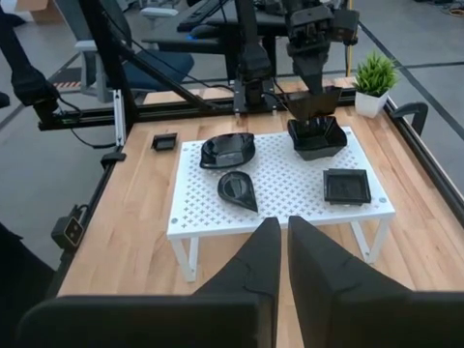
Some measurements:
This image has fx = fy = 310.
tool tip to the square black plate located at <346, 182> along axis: 331 mm
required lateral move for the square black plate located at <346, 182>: right
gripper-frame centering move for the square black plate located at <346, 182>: right by 121 mm and down by 114 mm
